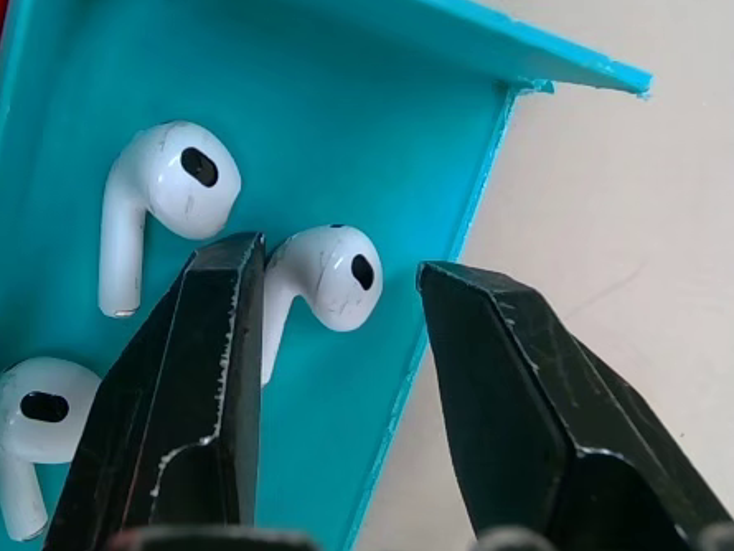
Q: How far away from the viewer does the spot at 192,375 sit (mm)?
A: 64 millimetres.
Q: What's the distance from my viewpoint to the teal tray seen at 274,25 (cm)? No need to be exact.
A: 9 centimetres.
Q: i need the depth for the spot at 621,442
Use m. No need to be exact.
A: 0.07 metres.
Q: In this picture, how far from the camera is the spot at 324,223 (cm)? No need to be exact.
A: 10 centimetres.
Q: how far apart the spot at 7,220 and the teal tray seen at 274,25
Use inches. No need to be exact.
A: 2 inches.
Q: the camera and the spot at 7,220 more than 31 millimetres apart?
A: Yes.
